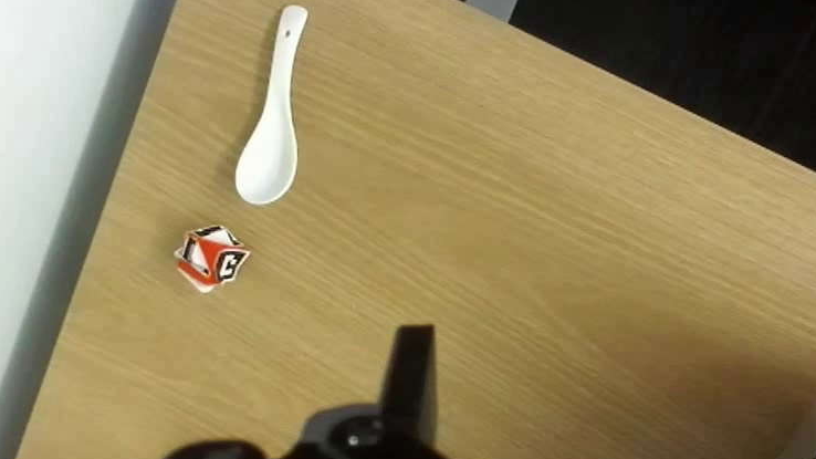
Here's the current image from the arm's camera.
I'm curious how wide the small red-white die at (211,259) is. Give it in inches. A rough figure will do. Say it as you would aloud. Two inches
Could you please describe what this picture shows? A white spoon and a small faceted red, white and black object lie on a wood-grain tabletop, with part of a dark gripper visible at the bottom edge.
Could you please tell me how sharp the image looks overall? Slightly soft and a bit grainy
